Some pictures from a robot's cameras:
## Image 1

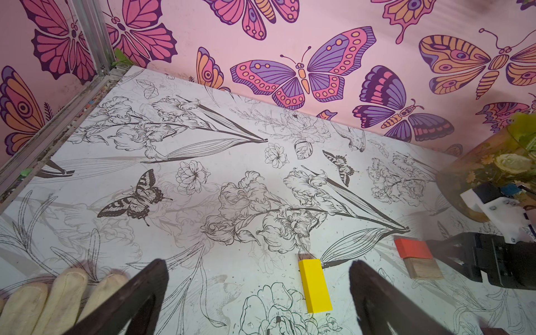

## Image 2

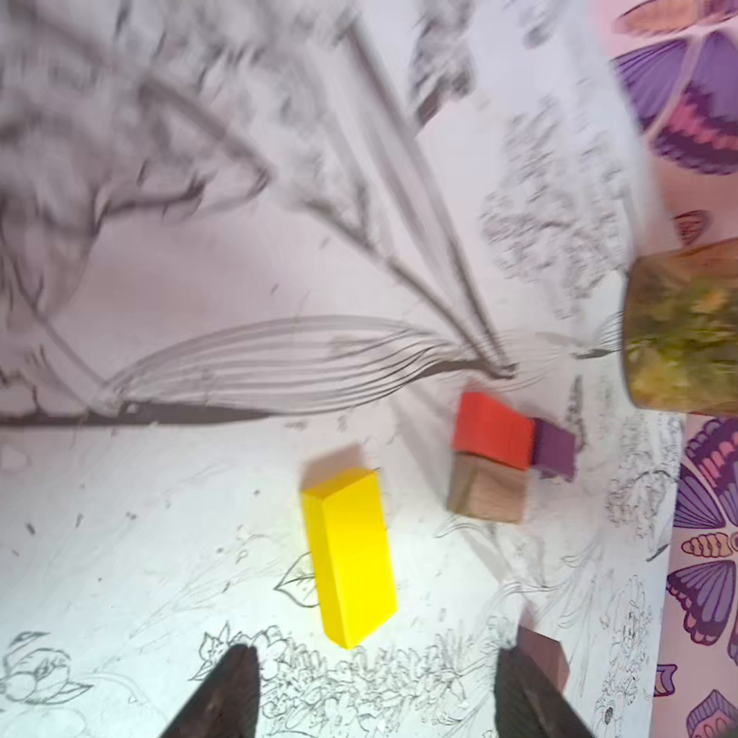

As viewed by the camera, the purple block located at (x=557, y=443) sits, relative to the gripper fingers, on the right.
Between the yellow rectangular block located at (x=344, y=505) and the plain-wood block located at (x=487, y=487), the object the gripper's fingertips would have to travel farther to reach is the plain-wood block.
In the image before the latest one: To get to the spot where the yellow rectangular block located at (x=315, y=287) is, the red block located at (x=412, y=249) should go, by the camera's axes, 20.3cm left, 1.6cm down and 8.1cm back.
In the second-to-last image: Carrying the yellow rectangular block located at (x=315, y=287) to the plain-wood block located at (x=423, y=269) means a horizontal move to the right in the frame.
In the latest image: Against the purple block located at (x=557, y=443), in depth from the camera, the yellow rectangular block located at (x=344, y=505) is closer.
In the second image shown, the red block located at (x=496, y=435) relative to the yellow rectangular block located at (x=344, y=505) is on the right.
